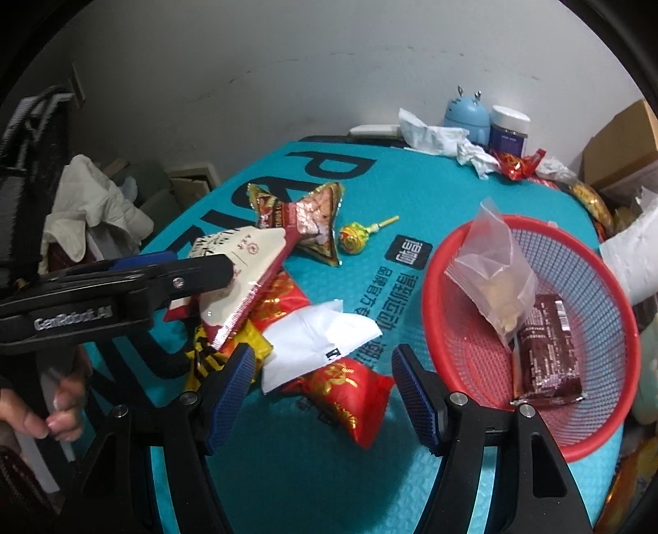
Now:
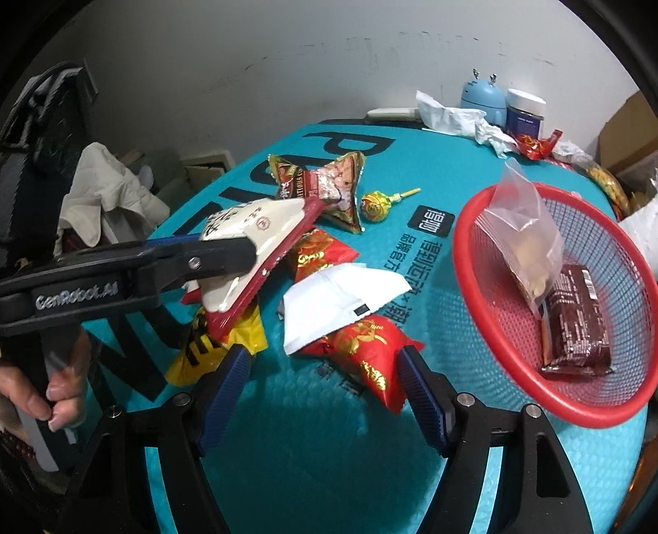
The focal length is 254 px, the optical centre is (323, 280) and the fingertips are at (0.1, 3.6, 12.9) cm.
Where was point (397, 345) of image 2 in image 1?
[367, 386]
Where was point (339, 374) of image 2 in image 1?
[317, 408]
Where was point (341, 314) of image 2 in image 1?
[315, 357]
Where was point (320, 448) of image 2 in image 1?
[303, 472]
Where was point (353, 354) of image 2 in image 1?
[326, 395]
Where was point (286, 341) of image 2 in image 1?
[266, 377]
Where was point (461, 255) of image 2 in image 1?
[431, 301]
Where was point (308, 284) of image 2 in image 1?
[286, 324]
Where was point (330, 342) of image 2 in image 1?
[306, 382]
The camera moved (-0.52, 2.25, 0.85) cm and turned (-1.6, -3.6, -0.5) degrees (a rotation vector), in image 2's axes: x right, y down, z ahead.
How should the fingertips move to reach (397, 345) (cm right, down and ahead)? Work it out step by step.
Same point in image 1: (367, 386)
Lens distortion: too large to triangulate
Depth ~ 12.1 cm
Right of the camera ~ 3.7 cm
Down from the camera ~ 3.3 cm
Offset = (right, down, depth) - fingertips = (3.7, 3.3, 12.1) - (0.1, 3.6, 12.9) = (3.6, -0.3, -0.8) cm
Between the fingers? maybe
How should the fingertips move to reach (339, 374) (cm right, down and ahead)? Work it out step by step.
Same point in image 1: (317, 408)
Lens distortion: too large to triangulate
Depth ~ 14.6 cm
Right of the camera ~ 1.0 cm
Down from the camera ~ 5.7 cm
Offset = (right, down, depth) - fingertips = (1.0, 5.7, 14.6) - (0.1, 3.6, 12.9) = (0.9, 2.1, 1.7) cm
Between the fingers? no
